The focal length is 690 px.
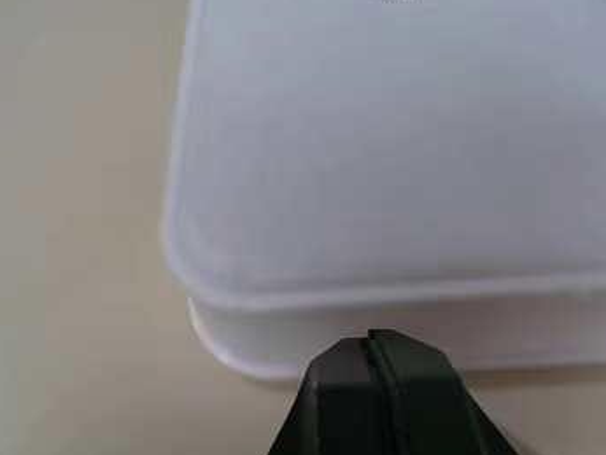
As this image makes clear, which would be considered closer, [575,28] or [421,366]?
[421,366]

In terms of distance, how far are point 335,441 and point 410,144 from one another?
4.9 cm

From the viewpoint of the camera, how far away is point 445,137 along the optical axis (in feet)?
0.33

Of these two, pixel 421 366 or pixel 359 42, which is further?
pixel 359 42

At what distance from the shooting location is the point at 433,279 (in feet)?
0.28

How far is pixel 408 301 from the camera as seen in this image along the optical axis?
88mm

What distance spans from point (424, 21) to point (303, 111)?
0.096 ft

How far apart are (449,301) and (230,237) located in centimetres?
3.0

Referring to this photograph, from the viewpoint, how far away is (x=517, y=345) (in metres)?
0.10

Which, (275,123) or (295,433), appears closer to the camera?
(295,433)

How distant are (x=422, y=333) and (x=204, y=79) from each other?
0.05 m

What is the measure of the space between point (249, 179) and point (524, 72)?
0.05m

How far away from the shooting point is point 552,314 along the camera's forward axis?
3.61 inches

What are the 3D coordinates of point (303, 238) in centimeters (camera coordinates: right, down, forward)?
(0.0, 0.2, 9.1)

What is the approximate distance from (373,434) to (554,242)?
0.131ft

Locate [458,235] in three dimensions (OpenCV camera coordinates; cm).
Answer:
(2.0, 0.1, 9.0)

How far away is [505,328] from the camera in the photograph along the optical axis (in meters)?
0.09

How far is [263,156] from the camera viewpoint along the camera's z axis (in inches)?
3.99

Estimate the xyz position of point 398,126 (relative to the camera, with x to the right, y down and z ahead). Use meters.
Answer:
(0.014, -0.015, 0.102)

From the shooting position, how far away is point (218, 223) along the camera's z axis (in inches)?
3.76

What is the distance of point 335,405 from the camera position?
2.71 inches
